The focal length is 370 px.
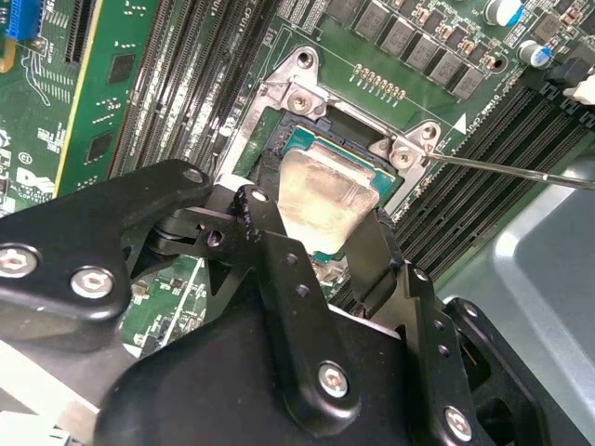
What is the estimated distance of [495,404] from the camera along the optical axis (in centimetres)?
9.3

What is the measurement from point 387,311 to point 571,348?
7.5cm

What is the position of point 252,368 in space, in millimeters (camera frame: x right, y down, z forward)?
(-8, 26, 64)

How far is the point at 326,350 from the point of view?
2.64 inches

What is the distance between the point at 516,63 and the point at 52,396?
0.161 metres

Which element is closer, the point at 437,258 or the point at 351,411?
the point at 351,411

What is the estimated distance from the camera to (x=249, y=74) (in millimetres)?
131

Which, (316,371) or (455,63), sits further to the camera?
(455,63)

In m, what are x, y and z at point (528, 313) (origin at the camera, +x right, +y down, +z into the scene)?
(0.094, 0.038, 0.148)

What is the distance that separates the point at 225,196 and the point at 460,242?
0.118m

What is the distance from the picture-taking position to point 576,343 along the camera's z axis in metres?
0.129

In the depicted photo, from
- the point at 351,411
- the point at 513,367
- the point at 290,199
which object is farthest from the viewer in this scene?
the point at 290,199

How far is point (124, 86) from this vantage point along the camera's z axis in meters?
0.122

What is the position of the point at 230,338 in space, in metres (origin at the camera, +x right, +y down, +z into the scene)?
(-0.012, 0.021, 0.067)

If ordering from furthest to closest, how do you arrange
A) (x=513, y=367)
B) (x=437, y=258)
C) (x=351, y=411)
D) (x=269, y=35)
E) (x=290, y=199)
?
1. (x=437, y=258)
2. (x=290, y=199)
3. (x=269, y=35)
4. (x=513, y=367)
5. (x=351, y=411)

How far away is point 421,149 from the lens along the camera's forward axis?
14.4cm

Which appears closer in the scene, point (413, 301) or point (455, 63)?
point (413, 301)

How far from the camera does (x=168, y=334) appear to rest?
0.213 metres

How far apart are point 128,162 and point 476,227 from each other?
15.5cm

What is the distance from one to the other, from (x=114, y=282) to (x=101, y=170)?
9.3cm

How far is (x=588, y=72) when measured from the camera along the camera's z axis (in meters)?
0.120

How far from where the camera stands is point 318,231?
0.156 metres

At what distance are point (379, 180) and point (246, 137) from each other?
0.181 ft
